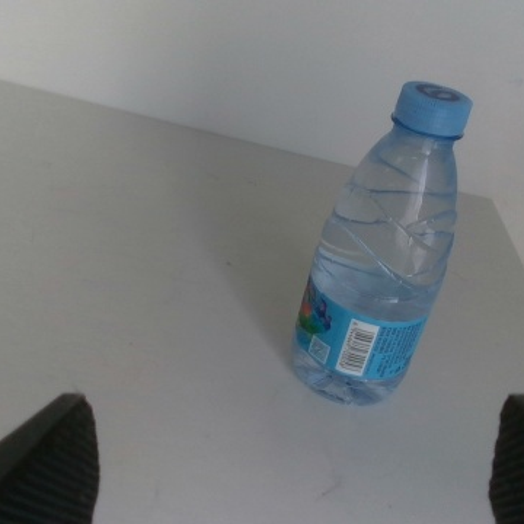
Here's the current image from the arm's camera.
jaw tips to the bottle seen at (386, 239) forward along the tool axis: 17.8cm
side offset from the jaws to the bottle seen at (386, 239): right by 4.8cm
